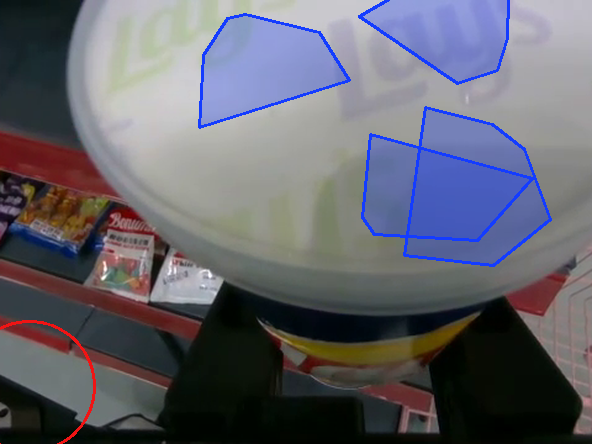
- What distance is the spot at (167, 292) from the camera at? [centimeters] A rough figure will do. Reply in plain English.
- 73 cm or so.
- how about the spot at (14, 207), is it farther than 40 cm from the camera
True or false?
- True
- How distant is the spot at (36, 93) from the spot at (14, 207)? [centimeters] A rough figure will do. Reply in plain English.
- It comes to 54 cm.
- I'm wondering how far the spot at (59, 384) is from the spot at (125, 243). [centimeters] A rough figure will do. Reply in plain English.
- Approximately 62 cm.
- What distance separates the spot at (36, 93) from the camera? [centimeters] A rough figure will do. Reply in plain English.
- Somewhere near 41 cm.
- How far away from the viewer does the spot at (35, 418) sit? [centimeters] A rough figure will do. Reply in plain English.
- Somewhere near 37 cm.
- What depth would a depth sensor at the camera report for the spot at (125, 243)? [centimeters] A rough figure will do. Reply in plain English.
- About 76 cm.
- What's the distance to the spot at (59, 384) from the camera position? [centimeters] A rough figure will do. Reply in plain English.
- The spot at (59, 384) sits about 111 cm away.
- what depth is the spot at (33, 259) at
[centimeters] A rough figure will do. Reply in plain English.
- Looks like 79 cm.
